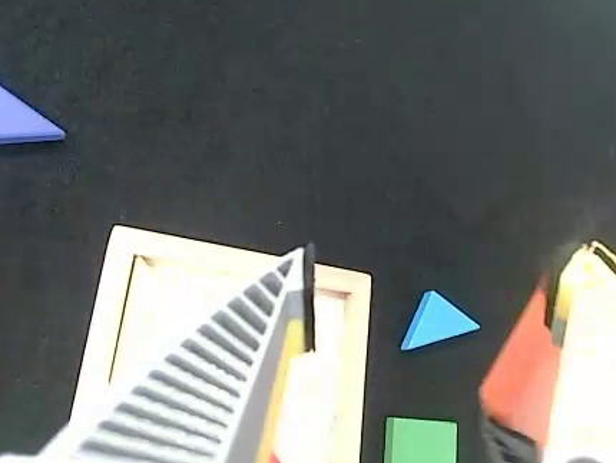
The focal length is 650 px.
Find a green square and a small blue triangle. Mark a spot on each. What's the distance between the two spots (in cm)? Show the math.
Green square: at (420, 459), depth ≈ 30.7 cm
Small blue triangle: at (439, 323), depth ≈ 34.1 cm
Difference across the image ≈ 5.8 cm
Depth difference = 34.1 - 30.7 = 3.4 cm
Total distance = √(difference across the image² + depth difference²) = √(5.8² + 3.4²) = 6.7 cm
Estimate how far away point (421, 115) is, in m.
0.384
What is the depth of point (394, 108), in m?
0.376
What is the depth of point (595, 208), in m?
0.432
